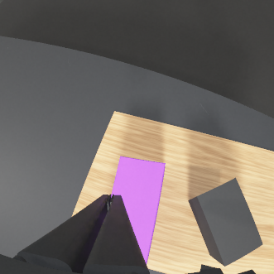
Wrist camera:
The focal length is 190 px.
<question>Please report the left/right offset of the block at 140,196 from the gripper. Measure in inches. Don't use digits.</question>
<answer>Right one inch</answer>
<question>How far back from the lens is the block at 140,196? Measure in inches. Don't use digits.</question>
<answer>Eight inches</answer>
